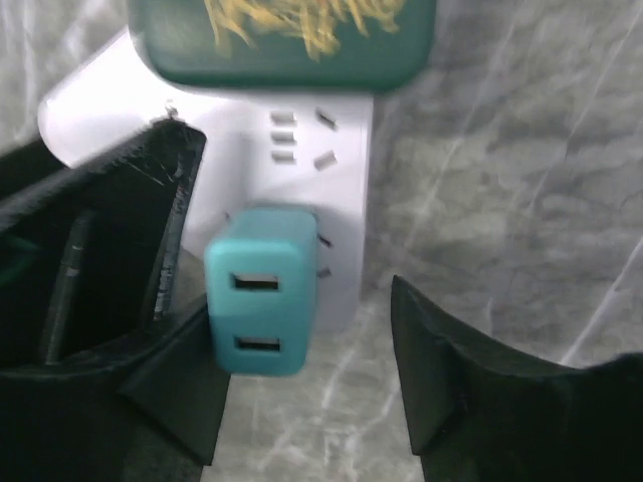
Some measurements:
In this image, the depth of point (255, 292) is roughly 10.2 cm.
Point (481, 139) sits 14.9 cm from the camera.
In this photo, of point (81, 318) and point (23, 133), the one closer to the camera is point (81, 318).
The picture puts point (136, 387) at a depth of 7.2 cm.
The camera is separated from the teal plug at (263, 301) by 10.3 cm.
Weighing point (488, 374) against point (231, 412) for camera distance, the nearer is point (488, 374).
